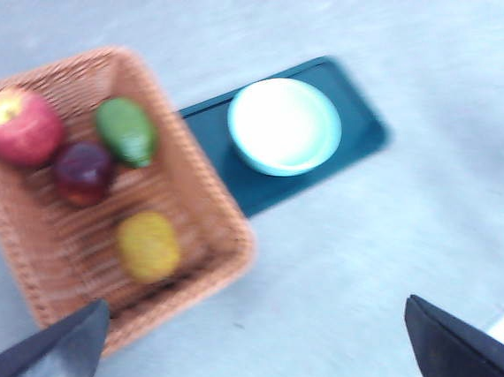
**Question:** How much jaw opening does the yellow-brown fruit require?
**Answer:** 5.5 cm.

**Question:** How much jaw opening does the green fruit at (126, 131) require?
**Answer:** 5.2 cm.

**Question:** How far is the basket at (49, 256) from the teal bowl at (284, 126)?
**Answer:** 30.1 cm.

